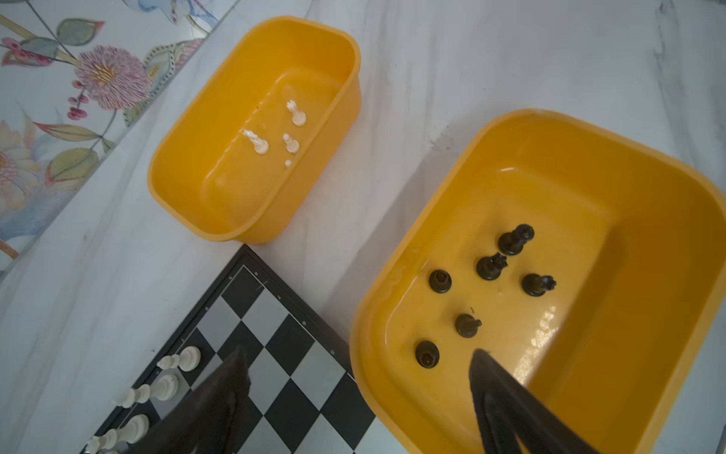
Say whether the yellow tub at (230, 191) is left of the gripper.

Yep

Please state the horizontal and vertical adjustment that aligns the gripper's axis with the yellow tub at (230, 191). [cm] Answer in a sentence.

The in-plane displacement from the gripper axis to the yellow tub at (230, 191) amounts to 15.7cm left and 2.5cm down.

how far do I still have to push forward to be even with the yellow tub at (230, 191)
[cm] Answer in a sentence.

Projected onto the approach axis, the distance from the fingertips to the yellow tub at (230, 191) comes to 24.0cm.

